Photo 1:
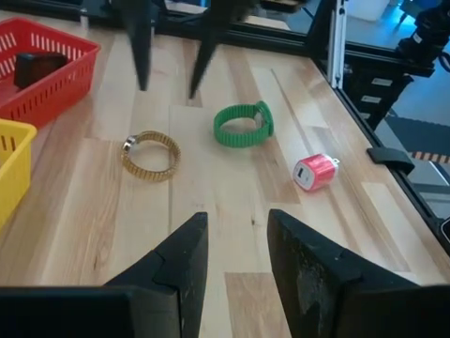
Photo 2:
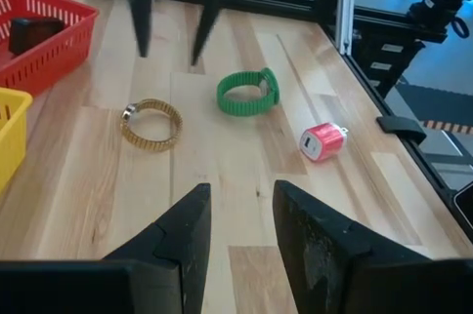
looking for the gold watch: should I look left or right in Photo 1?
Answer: Left.
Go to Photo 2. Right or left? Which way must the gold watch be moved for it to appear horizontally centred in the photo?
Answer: Right.
